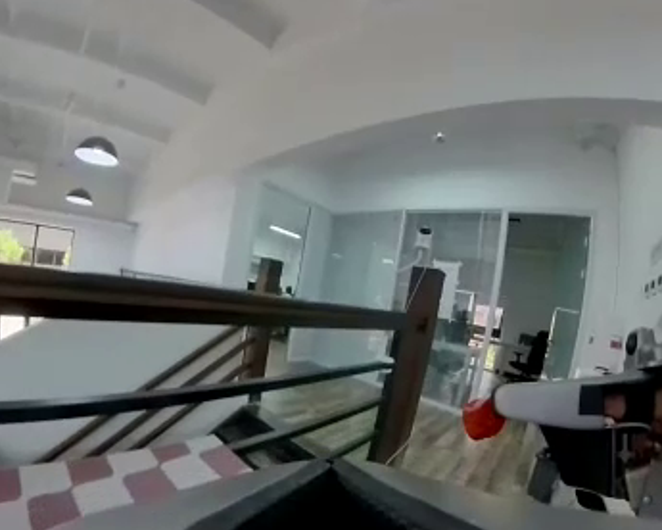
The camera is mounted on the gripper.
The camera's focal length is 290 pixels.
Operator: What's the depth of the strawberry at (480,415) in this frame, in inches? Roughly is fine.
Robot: 7 in.
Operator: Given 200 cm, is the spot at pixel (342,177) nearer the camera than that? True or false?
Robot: False.
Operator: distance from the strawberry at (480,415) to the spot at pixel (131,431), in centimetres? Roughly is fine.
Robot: 231 cm.
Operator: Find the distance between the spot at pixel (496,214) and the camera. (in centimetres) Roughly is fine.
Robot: 296 cm.
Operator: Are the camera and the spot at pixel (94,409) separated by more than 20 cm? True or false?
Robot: True.
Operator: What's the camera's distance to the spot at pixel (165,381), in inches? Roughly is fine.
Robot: 71 in.
